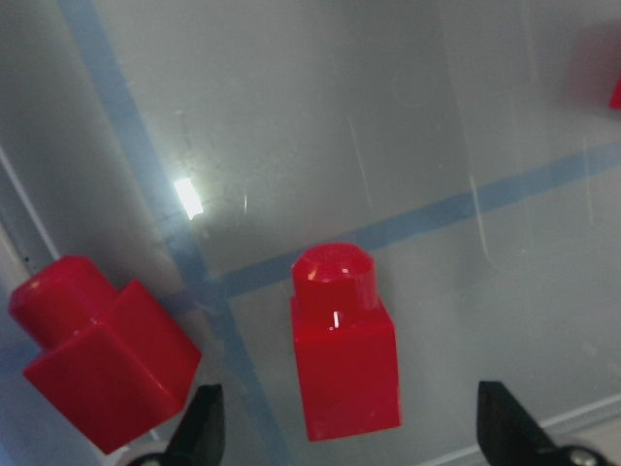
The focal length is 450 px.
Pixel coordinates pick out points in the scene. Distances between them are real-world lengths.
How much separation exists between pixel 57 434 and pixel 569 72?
22.8 centimetres

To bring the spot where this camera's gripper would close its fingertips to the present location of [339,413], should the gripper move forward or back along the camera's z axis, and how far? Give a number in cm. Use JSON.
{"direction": "back", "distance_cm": 2.2}

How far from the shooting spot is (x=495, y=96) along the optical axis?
0.156 metres

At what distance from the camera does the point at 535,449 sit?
11.0cm

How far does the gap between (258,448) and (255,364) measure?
0.039 metres

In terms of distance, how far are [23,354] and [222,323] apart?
0.072 meters

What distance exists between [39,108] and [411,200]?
0.423 ft

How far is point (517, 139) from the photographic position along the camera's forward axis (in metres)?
0.161

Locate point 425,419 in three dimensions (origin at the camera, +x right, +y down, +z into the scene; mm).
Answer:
(47, 78, 190)

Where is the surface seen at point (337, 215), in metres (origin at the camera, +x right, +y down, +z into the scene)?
(0.009, -0.007, 0.163)

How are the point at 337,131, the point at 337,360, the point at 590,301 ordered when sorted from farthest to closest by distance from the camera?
1. the point at 590,301
2. the point at 337,131
3. the point at 337,360

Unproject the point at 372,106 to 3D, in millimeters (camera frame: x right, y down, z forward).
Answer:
(20, -44, 154)

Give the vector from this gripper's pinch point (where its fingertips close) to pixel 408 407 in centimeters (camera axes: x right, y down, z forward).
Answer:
(2.7, 1.4, 2.7)

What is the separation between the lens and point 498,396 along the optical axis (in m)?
0.134

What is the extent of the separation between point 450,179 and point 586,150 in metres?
0.051

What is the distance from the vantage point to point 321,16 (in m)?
0.145

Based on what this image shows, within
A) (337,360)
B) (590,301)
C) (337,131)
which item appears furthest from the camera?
(590,301)

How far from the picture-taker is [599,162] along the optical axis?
0.543 feet

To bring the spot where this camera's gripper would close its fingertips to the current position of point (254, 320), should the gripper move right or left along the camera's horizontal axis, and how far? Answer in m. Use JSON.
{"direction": "left", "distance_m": 0.035}

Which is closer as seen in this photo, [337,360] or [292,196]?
[337,360]

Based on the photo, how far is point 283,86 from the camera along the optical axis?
0.150m

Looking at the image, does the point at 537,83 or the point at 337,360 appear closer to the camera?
the point at 337,360

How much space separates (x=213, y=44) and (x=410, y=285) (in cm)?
11.0

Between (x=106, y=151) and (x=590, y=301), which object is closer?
(x=106, y=151)

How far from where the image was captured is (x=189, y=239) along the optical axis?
0.526 ft

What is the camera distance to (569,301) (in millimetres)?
181

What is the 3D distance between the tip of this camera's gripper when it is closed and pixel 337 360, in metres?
0.033
